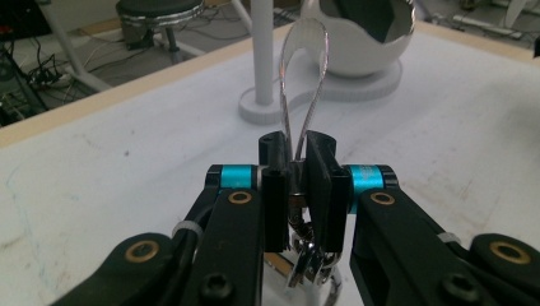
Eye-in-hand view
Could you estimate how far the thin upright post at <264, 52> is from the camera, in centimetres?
27.3 cm
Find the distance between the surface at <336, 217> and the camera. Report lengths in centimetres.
8.3 cm
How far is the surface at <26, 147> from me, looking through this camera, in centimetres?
27.8 cm
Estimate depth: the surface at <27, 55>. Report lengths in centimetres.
174.6 cm
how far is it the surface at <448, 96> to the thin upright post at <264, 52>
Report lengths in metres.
0.247 m
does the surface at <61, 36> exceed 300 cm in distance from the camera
no
